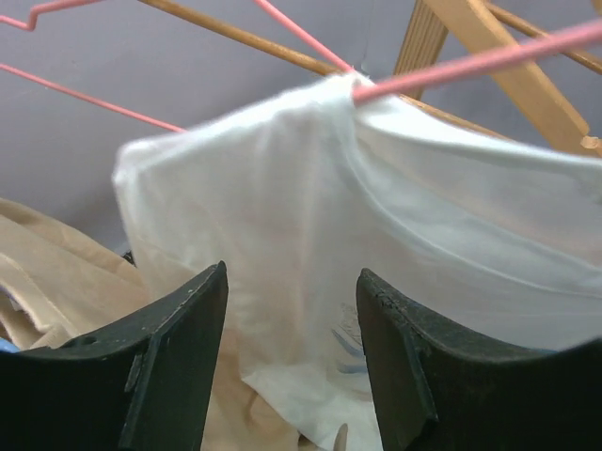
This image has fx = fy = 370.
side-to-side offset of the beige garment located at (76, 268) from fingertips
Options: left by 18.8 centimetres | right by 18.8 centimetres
left by 18.8 centimetres

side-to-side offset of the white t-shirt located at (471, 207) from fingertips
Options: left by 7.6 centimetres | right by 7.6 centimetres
right by 7.6 centimetres

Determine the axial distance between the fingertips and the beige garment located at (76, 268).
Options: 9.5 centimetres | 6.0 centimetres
9.5 centimetres

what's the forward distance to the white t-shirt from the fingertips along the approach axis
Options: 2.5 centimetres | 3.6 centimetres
2.5 centimetres

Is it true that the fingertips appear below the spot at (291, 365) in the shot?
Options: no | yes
no

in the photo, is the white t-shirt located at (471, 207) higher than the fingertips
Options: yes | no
yes

